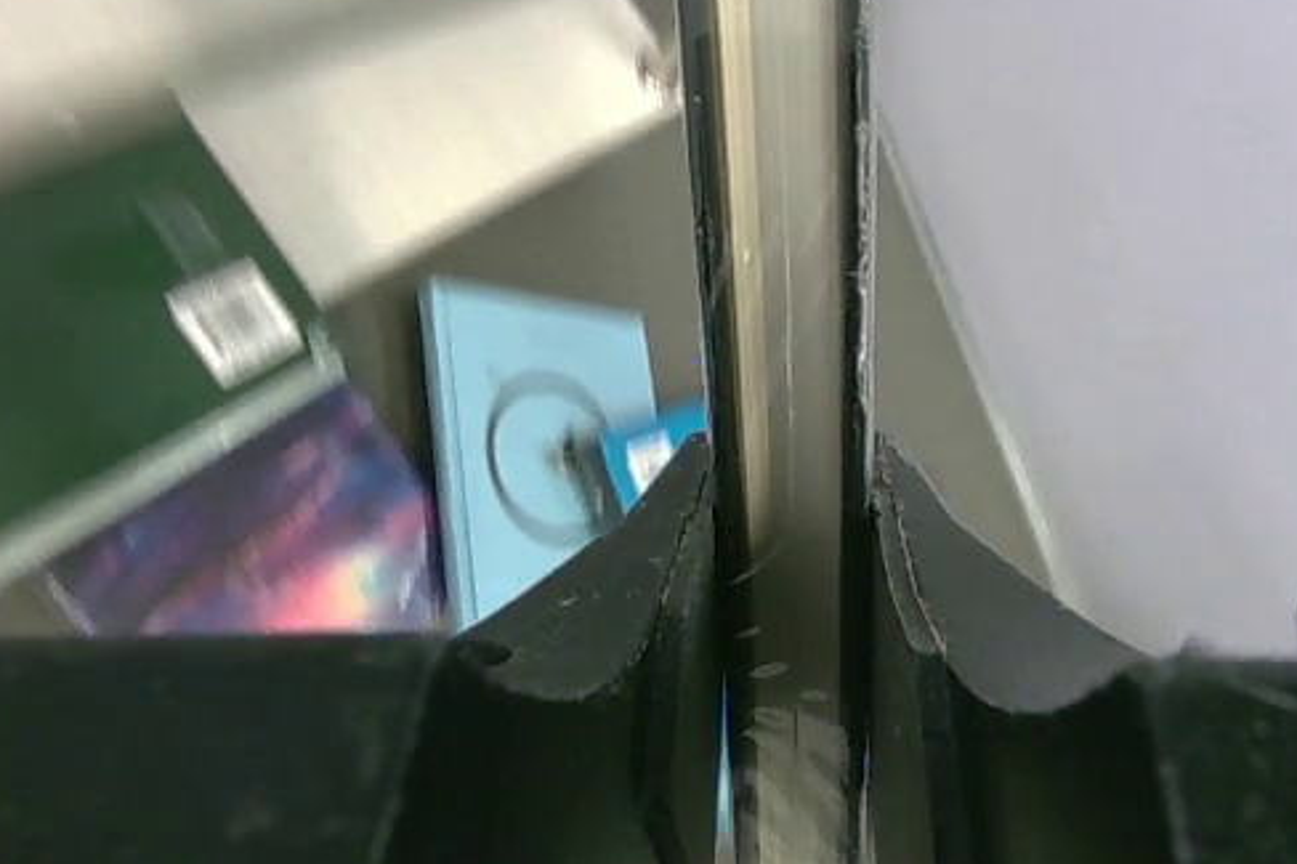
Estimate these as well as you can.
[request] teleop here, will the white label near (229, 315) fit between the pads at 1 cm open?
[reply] no
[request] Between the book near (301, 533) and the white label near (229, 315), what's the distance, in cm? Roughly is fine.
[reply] ~13 cm
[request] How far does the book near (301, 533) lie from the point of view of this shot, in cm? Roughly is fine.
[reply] ~47 cm
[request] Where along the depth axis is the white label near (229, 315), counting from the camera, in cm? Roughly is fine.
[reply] ~39 cm
